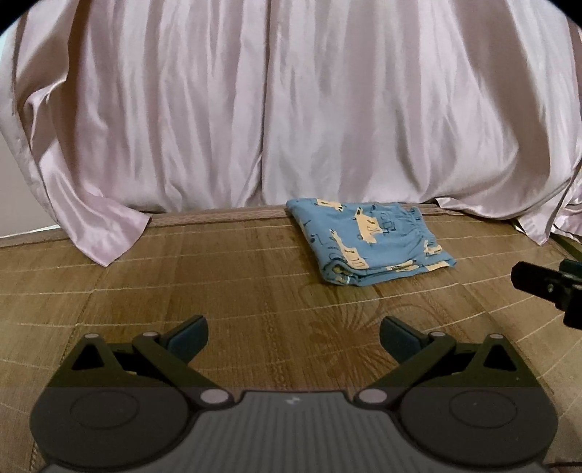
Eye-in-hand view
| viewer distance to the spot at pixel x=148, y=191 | 0.428 meters |
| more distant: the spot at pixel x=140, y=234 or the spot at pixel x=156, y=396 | the spot at pixel x=140, y=234 |
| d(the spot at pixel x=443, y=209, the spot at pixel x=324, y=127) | 0.330 meters |
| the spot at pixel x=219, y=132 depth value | 0.446 meters |
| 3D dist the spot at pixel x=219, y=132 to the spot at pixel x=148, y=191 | 0.163 meters |
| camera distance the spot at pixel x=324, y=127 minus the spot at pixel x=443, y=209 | -0.099 meters |
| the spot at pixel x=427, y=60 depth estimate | 0.406 meters |
